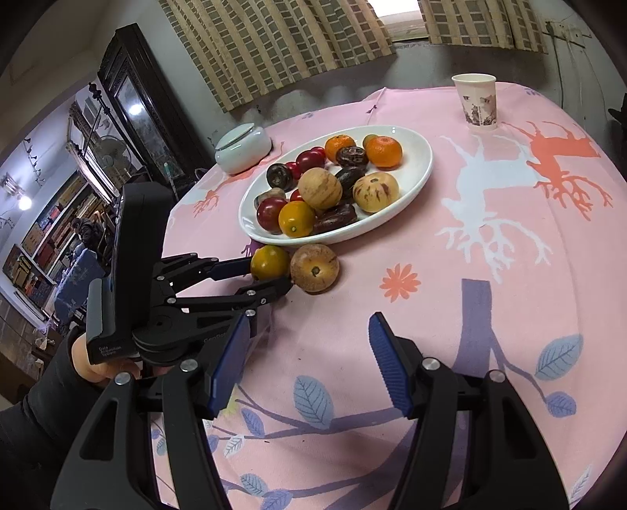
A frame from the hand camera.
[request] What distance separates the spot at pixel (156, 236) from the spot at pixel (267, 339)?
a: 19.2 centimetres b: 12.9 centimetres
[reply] b
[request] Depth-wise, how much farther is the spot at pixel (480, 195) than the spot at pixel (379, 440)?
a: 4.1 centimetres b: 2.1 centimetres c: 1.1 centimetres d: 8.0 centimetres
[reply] d
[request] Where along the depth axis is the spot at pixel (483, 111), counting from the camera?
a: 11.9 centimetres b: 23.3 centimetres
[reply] b
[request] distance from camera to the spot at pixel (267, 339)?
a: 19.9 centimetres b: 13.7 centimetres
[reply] a
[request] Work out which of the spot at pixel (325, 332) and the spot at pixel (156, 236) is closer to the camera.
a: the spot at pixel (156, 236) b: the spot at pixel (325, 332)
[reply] a
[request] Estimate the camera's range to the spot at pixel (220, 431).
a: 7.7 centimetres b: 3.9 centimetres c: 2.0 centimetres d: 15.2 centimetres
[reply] d
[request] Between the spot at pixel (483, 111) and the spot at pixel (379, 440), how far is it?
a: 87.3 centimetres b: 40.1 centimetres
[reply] b
